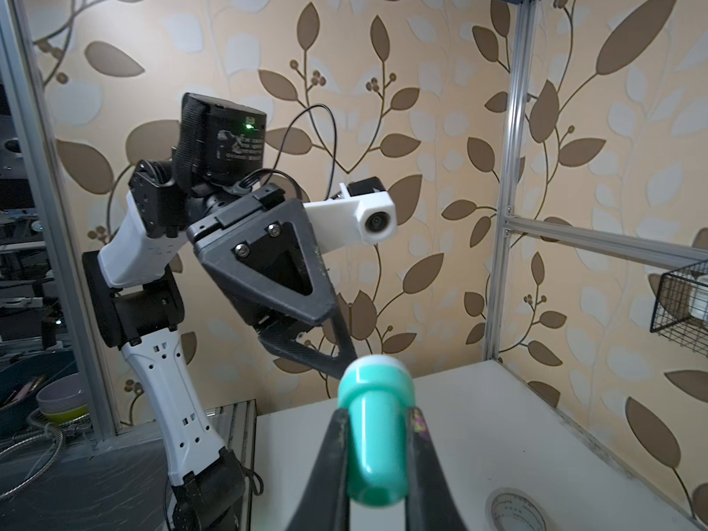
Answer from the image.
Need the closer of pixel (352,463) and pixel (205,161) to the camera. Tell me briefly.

I'd say pixel (352,463).

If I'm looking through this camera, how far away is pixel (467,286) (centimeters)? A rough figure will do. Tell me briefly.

About 89 cm.

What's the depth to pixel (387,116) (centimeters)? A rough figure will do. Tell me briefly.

Around 70 cm.

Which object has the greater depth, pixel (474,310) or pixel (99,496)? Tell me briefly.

I'd go with pixel (474,310).

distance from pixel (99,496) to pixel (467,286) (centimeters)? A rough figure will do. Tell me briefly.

~93 cm

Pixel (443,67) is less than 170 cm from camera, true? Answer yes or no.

Yes

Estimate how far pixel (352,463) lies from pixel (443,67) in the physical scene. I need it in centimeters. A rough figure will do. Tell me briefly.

The distance is about 84 cm.

